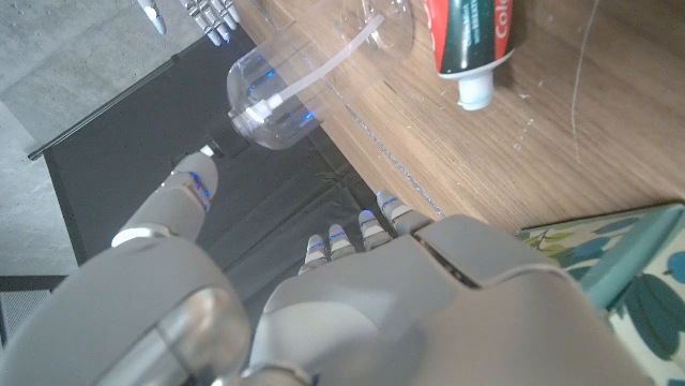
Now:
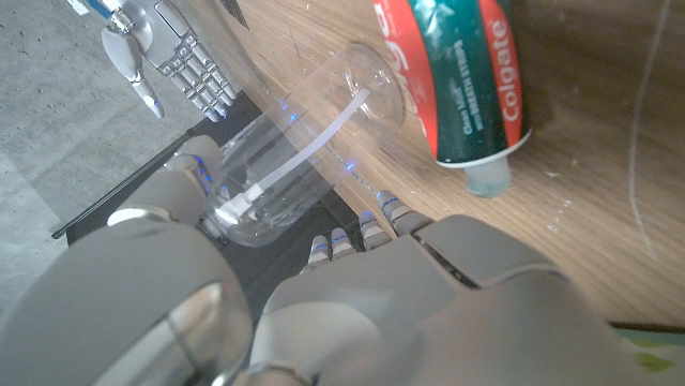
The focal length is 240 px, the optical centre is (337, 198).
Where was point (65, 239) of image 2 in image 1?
[43, 162]
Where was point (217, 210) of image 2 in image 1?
[248, 109]
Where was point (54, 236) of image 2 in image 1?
[30, 157]
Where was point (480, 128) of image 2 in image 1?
[477, 41]
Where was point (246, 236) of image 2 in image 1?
[269, 135]
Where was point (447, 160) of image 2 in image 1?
[448, 71]
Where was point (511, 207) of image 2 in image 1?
[489, 131]
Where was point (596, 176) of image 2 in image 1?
[553, 94]
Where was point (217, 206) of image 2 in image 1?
[248, 104]
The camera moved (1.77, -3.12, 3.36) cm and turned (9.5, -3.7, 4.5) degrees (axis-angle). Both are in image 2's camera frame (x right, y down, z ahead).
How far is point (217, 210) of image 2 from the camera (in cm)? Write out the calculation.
Match in image 1: (248, 109)
Lens distortion: small, but non-square pixels can throw off triangulation
Estimated depth ≈ 14.5 cm
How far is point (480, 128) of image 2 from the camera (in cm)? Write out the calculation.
Match in image 1: (477, 41)
Lens distortion: small, but non-square pixels can throw off triangulation
Estimated depth ≈ 8.6 cm
